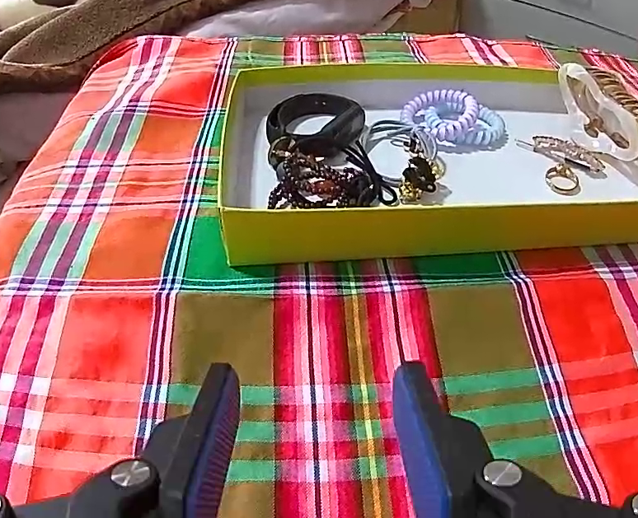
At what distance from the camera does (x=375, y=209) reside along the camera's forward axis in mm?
215

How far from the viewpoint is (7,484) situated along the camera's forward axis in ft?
0.497

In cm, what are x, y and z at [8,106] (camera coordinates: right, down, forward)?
(-30.3, -14.7, 41.3)

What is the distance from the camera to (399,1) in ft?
2.524

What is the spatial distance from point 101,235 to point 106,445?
118mm

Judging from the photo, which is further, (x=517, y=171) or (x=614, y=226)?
(x=517, y=171)

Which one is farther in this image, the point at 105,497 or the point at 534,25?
the point at 534,25

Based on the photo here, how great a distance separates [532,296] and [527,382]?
46mm

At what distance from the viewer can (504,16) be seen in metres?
0.884

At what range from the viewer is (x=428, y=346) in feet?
0.667

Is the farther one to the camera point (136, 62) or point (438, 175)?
point (136, 62)

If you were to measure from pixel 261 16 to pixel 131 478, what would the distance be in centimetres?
61.0

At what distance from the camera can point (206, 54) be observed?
400 mm

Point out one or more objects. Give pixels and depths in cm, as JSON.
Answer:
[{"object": "plaid cloth", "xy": [321, 339], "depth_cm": 20.6}, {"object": "sparkly clip", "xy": [569, 154], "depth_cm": 29.8}, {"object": "yellow tray", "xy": [453, 232], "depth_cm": 22.8}]

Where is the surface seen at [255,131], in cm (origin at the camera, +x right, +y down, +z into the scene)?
(-4.0, -8.2, 31.7)

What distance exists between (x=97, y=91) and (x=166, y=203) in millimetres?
177

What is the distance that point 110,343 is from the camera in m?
0.201

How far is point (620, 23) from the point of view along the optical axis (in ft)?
2.482
